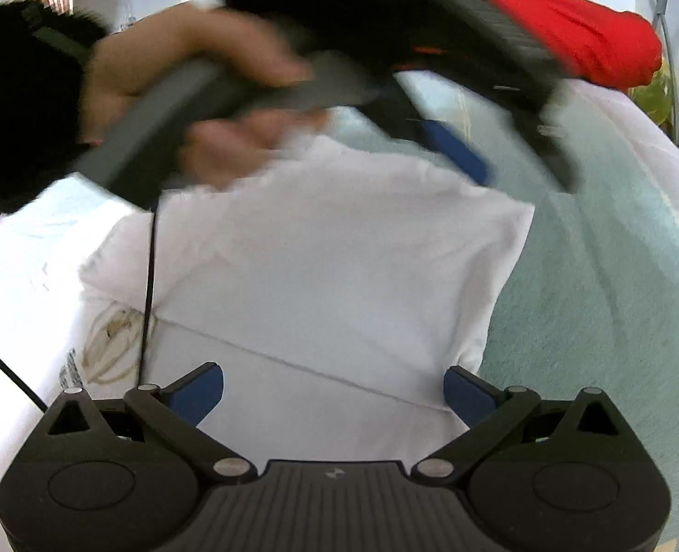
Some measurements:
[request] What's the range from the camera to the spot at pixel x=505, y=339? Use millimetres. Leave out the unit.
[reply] 162
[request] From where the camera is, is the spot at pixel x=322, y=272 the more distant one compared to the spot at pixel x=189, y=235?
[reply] no
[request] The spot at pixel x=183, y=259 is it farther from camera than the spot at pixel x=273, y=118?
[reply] yes
